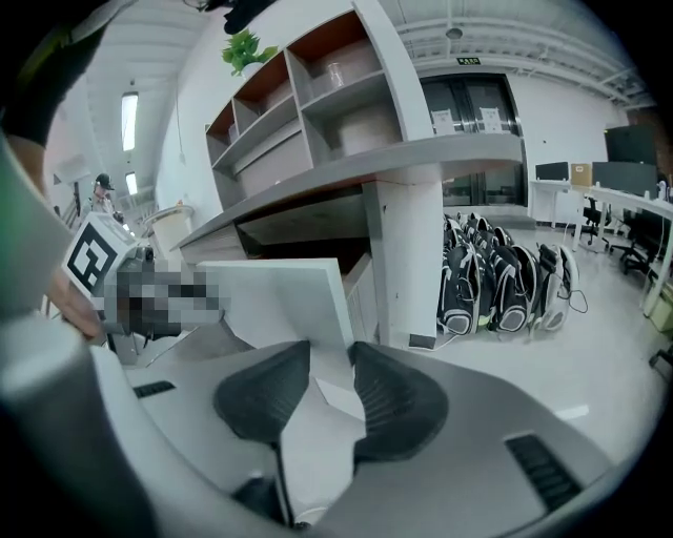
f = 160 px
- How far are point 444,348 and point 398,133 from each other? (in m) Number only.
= 0.870
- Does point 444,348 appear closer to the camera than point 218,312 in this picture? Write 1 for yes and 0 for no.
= 0
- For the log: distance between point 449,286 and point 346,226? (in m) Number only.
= 0.672
